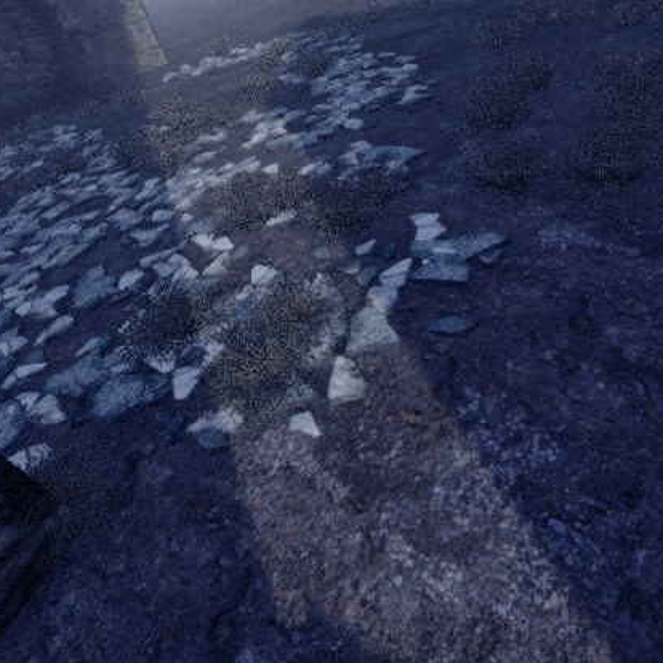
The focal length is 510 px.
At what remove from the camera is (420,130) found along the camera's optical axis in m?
7.96

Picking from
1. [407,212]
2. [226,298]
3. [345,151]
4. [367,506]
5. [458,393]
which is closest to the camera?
[367,506]

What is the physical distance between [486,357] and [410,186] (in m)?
3.33

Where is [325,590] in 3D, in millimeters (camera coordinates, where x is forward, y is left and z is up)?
(3070, 24, -1526)

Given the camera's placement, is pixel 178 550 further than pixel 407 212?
No

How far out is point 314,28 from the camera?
17.5 meters

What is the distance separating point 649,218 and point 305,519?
4166 mm

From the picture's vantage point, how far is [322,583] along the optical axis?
3104 mm

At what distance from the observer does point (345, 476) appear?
3616 mm

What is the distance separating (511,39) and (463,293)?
26.4 ft

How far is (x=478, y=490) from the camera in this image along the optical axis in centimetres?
323

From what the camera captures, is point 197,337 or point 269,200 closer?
point 197,337

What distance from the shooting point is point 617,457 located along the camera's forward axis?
10.2 ft

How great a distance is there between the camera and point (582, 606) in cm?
258

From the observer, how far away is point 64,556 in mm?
3656

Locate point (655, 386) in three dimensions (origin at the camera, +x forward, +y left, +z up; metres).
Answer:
(3.37, -2.22, -0.38)

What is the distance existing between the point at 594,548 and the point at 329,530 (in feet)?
5.17

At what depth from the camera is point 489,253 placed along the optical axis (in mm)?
4924

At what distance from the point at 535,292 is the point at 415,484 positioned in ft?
6.93

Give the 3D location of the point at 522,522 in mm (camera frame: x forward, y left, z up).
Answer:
(2988, -1138, -1130)

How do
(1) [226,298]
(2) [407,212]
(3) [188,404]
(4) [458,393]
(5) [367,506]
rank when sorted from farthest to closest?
(2) [407,212] > (1) [226,298] > (3) [188,404] > (4) [458,393] > (5) [367,506]

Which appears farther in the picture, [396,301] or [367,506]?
[396,301]

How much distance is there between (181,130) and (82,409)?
25.0 ft
